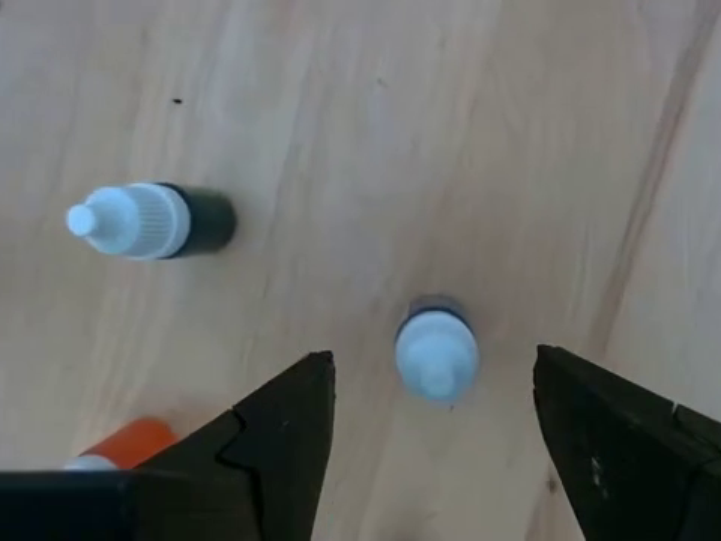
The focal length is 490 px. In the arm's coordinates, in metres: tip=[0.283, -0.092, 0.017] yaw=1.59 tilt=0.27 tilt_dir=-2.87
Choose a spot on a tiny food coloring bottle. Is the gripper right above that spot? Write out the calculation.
Tiny food coloring bottle: at (436, 356)
Going straight down, the gripper lands at: (430, 360)
Gap right in the image ~ 0.001 m
Gap up in the image ~ 0.003 m
Image right, in the arm's axes = (cos(yaw), sin(yaw)) = (cos(1.59), sin(1.59)) = (-0.019, 1.000)
Image up, in the arm's axes = (-sin(yaw), cos(yaw)) = (-1.000, -0.019)
Move = gap right * image right + gap up * image up = 0.001 * (-0.019, 1.000) + 0.003 * (-1.000, -0.019) = (-0.003, 0.001) m
New position = tip + move = (0.283, -0.092) + (-0.003, 0.001) = (0.280, -0.091) m
Distance to move = sqrt((-0.003)**2 + 0.001**2) = 0.003 m
Lined up (within 0.02 m)? 0.003 < 0.02, so yes
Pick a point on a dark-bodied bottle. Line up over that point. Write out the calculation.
Dark-bodied bottle: at (147, 221)
Going straight down, the gripper lands at: (430, 360)
Gap right in the image ~ -0.059 m
Gap up in the image ~ 0.031 m
Image right, in the arm's axes = (cos(yaw), sin(yaw)) = (cos(1.59), sin(1.59)) = (-0.019, 1.000)
Image up, in the arm's axes = (-sin(yaw), cos(yaw)) = (-1.000, -0.019)
Move = gap right * image right + gap up * image up = -0.059 * (-0.019, 1.000) + 0.031 * (-1.000, -0.019) = (-0.030, -0.060) m
New position = tip + move = (0.283, -0.092) + (-0.030, -0.060) = (0.253, -0.152) m
Distance to move = sqrt((-0.030)**2 + (-0.060)**2) = 0.067 m
Lined up before the move (within 0.02 m)? 0.067 >= 0.02, so no
